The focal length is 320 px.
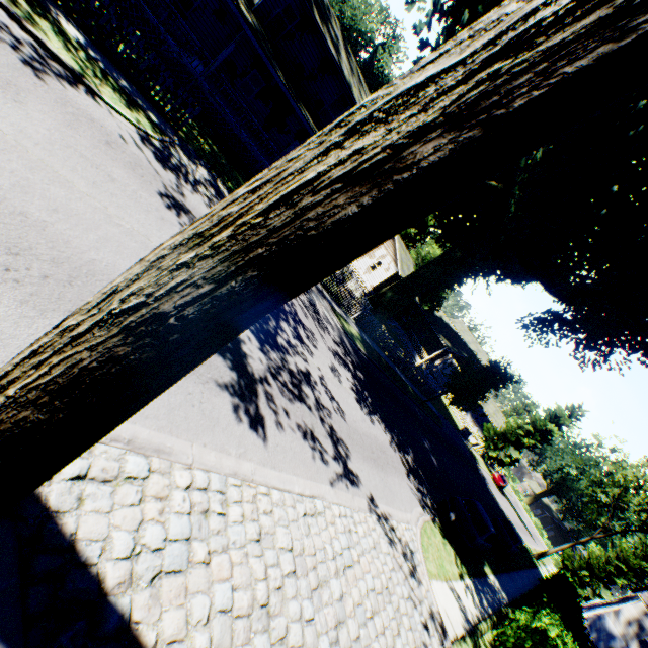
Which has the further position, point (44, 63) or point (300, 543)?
point (44, 63)

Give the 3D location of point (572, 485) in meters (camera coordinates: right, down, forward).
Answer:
(52.55, 34.14, 68.50)

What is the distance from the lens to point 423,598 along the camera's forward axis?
343 inches

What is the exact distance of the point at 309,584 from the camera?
548 cm

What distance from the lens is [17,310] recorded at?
3.95m

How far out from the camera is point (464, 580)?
12.2 meters

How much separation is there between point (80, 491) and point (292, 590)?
359 centimetres

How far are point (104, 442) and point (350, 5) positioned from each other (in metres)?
102

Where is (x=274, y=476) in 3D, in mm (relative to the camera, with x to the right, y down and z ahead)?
(-958, 2973, 6320)

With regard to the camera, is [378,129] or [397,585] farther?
[397,585]

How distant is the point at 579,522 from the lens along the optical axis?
69500 millimetres

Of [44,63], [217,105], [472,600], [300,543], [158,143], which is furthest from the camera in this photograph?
[217,105]

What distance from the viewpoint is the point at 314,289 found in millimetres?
17391

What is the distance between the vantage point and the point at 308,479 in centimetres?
724

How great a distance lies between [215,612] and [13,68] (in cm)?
1009

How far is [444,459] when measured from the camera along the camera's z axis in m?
23.3

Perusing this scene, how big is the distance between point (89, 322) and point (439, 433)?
30.0 meters

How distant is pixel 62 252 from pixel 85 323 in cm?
429

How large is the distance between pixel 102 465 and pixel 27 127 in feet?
20.3

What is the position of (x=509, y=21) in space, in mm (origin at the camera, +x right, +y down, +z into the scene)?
(740, -1204, 1291)

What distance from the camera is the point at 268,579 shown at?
4.84m

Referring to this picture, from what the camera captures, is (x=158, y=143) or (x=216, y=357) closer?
(x=216, y=357)

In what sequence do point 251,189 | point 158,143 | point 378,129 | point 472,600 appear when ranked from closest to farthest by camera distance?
1. point 378,129
2. point 251,189
3. point 158,143
4. point 472,600
